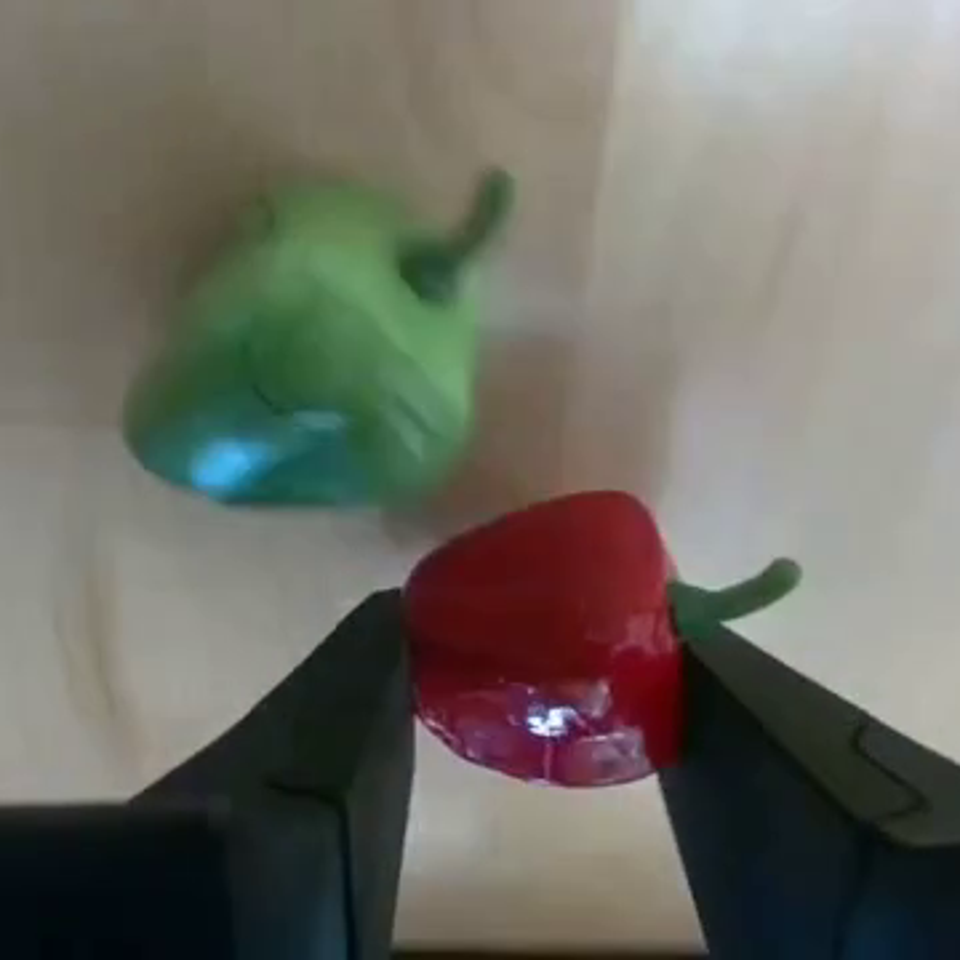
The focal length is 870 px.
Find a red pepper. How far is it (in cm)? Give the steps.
Position in the image: (550, 609)
Edges: (522, 776), (635, 500)
Size in pixels = sqrt((635 - 522)**2 + (776 - 500)**2) = 298 px
Real size ~ 3.3 cm
Distance from the camera = focal length * real size / size in pixels = 870 * 3.3 / 298 = 9.6 cm
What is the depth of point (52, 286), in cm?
9.6
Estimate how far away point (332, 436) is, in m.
0.08
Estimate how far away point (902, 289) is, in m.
0.10
